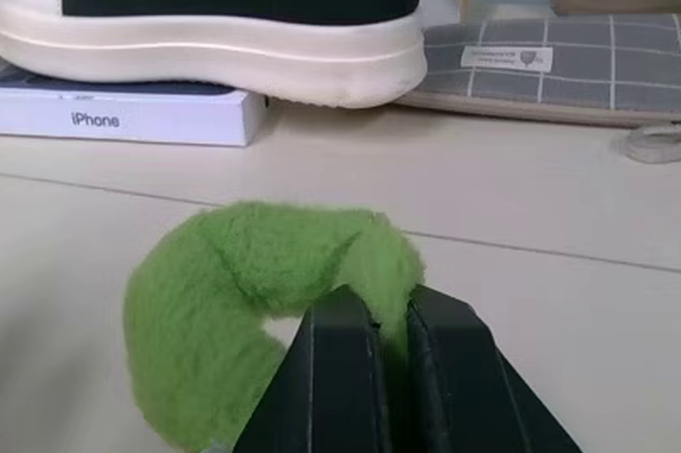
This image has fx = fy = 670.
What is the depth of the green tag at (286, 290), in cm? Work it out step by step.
Physical span ≈ 4.7 cm
Edge pixels: (130, 373), (401, 231)
Span in the image = √((401 − 130)² + (373 − 231)²) = 306 px
Distance = focal length × physical span ÷ span in the image = 670 × 4.7 ÷ 306 = 10.3 cm
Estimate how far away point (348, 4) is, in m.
0.318
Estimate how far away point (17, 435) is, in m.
0.203
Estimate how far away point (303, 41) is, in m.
0.329
